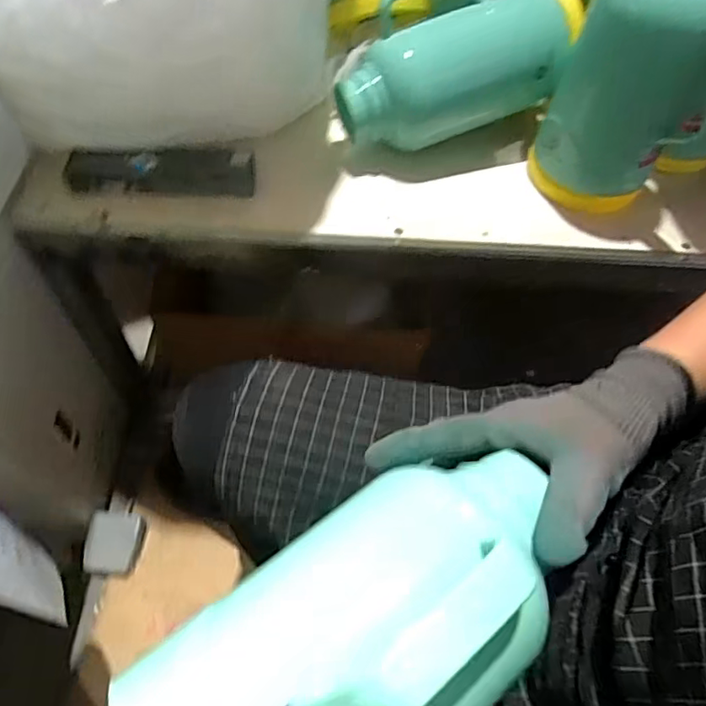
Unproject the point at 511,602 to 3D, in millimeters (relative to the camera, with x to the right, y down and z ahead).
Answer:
(66, 104, 239)

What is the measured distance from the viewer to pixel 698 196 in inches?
28.84

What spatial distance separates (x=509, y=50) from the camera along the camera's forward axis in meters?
0.635

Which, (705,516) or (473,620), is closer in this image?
(473,620)

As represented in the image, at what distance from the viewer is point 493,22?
63.2 cm

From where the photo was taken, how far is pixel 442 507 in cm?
32.4

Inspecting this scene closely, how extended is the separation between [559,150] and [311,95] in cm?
31.0

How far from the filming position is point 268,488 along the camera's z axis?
0.425 meters

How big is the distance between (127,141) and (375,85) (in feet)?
0.893

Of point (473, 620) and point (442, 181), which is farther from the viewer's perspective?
point (442, 181)

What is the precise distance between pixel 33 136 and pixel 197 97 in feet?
0.580

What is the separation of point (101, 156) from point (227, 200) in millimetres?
138

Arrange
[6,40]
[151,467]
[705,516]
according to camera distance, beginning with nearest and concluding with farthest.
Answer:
1. [705,516]
2. [6,40]
3. [151,467]

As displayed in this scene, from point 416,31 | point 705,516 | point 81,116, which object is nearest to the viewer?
point 705,516

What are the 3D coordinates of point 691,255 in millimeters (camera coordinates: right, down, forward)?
(370, -107, 628)

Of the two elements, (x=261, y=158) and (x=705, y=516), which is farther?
(x=261, y=158)

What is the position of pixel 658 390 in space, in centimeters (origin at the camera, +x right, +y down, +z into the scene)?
(19.1, 2.3, 36.0)

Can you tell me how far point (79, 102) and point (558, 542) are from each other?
0.548m

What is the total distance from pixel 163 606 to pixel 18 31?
693 millimetres

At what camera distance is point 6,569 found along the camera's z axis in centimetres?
48.8

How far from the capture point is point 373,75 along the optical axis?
623mm

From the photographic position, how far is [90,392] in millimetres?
816

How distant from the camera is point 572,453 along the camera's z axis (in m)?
0.340
